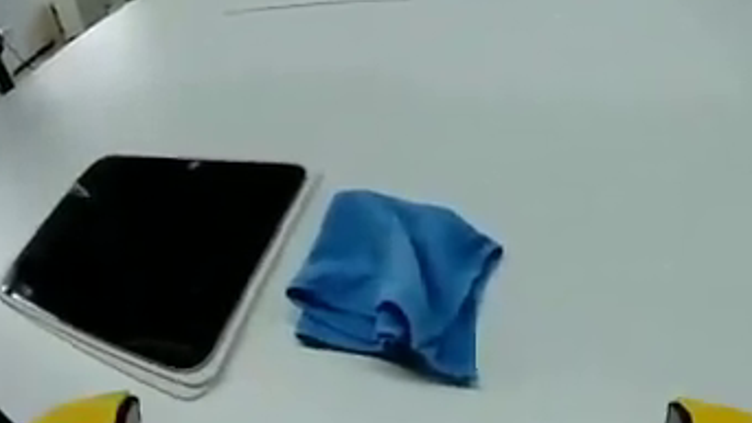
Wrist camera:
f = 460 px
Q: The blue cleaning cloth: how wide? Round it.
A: about 8 centimetres
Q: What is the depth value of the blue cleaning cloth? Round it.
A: about 20 centimetres
